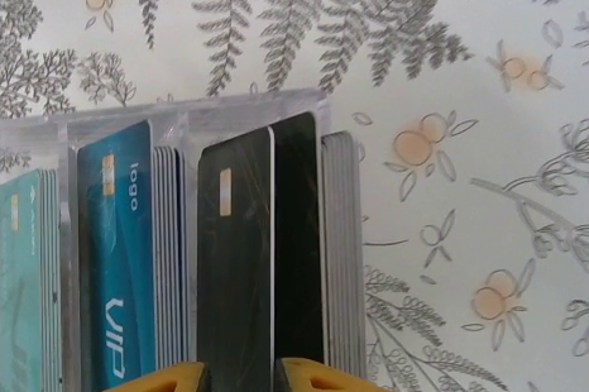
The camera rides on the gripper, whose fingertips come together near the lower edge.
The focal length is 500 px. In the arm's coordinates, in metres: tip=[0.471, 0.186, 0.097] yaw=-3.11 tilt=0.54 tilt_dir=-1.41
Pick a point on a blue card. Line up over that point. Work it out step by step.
Blue card: pixel (119, 256)
Spot straight below the gripper: (243, 384)
Gap right in the picture ≈ -0.034 m
Gap up in the picture ≈ 0.024 m
Picture right, in the arm's axes = (cos(yaw), sin(yaw)) = (cos(-3.11), sin(-3.11)) = (-1.000, -0.032)
Picture up, in the arm's axes = (-sin(yaw), cos(yaw)) = (0.032, -1.000)
Move = gap right · picture right + gap up · picture up = -0.034 · (-1.000, -0.032) + 0.024 · (0.032, -1.000) = (0.035, -0.023) m
Goal = tip + move = (0.471, 0.186) + (0.035, -0.023) = (0.506, 0.163) m
Distance to move = √(0.035² + (-0.023)²) = 0.042 m
Lined up before the move (within 0.02 m)? 0.042 ≥ 0.02, so no
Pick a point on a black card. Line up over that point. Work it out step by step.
Black card: pixel (236, 256)
Spot straight below the gripper: (243, 384)
Gap right in the picture ≈ -0.001 m
Gap up in the picture ≈ 0.024 m
Picture right, in the arm's axes = (cos(yaw), sin(yaw)) = (cos(-3.11), sin(-3.11)) = (-1.000, -0.032)
Picture up, in the arm's axes = (-sin(yaw), cos(yaw)) = (0.032, -1.000)
Move = gap right · picture right + gap up · picture up = -0.001 · (-1.000, -0.032) + 0.024 · (0.032, -1.000) = (0.002, -0.024) m
Goal = tip + move = (0.471, 0.186) + (0.002, -0.024) = (0.473, 0.162) m
Distance to move = √(0.002² + (-0.024)²) = 0.024 m
Lined up before the move (within 0.02 m)? 0.024 ≥ 0.02, so no
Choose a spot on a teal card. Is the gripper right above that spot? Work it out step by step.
Teal card: pixel (24, 281)
Spot straight below the gripper: (243, 384)
Gap right in the picture ≈ -0.065 m
Gap up in the picture ≈ 0.016 m
Picture right, in the arm's axes = (cos(yaw), sin(yaw)) = (cos(-3.11), sin(-3.11)) = (-1.000, -0.032)
Picture up, in the arm's axes = (-sin(yaw), cos(yaw)) = (0.032, -1.000)
Move = gap right · picture right + gap up · picture up = -0.065 · (-1.000, -0.032) + 0.016 · (0.032, -1.000) = (0.066, -0.014) m
Goal = tip + move = (0.471, 0.186) + (0.066, -0.014) = (0.537, 0.172) m
Distance to move = √(0.066² + (-0.014)²) = 0.067 m
Lined up (within 0.02 m)? 0.067 ≥ 0.02, so no
